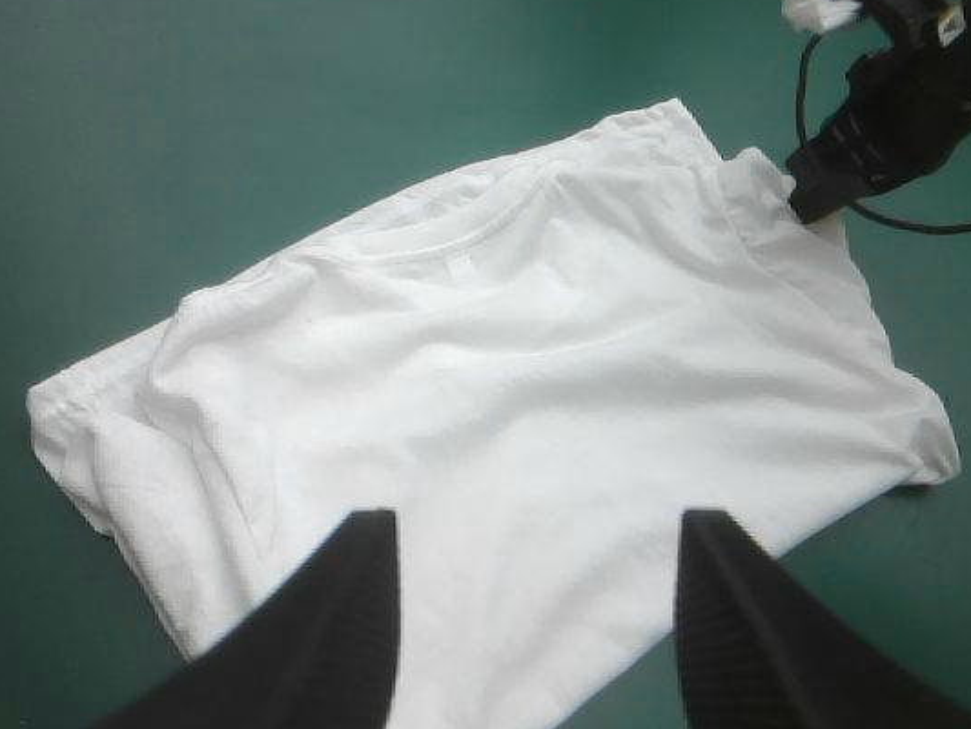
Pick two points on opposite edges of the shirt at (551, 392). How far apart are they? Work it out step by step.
Actual size ≈ 42.8 cm
Edges: (178, 645), (799, 224)
Size in the image = √((799 − 178)² + (645 − 224)²) = 750 px
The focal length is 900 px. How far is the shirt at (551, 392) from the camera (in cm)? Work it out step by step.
Distance from the camera = focal length × actual size ÷ size in the image = 900 × 42.8 ÷ 750 = 51.4 cm
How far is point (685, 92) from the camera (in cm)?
63.5
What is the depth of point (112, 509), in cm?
42.5
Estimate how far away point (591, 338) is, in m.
0.526
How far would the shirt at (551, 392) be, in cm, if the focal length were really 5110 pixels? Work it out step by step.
Distance from the camera = focal length × actual size ÷ size in the image = 5110 × 42.8 ÷ 750 = 291.6 cm
